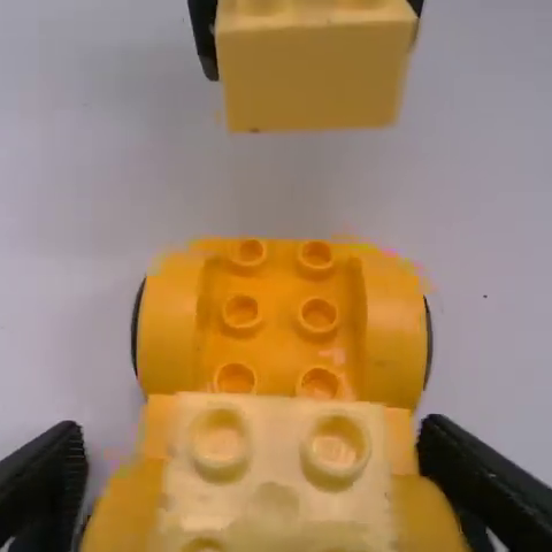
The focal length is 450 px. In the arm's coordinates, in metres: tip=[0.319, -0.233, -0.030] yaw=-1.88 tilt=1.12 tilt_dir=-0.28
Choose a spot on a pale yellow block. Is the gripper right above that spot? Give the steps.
Pale yellow block: at (273, 477)
Where the gripper would land: (251, 443)
Error right in the image ≈ 0.006 m
Error up in the image ≈ -0.014 m
Image right, in the arm's axes = (cos(yaw), sin(yaw)) = (cos(-1.88), sin(-1.88)) = (-0.304, -0.953)
Image up, in the arm's axes = (-sin(yaw), cos(yaw)) = (0.953, -0.304)
Move = error right * image right + error up * image up = 0.006 * (-0.304, -0.953) + (-0.014) * (0.953, -0.304) = (-0.015, -0.001) m
New position = tip + move = (0.319, -0.233) + (-0.015, -0.001) = (0.304, -0.234) m
Length of the move = sqrt((-0.015)^2 + (-0.001)^2) = 0.015 m
Lined up (within 0.02 m)? 0.015 < 0.02, so yes
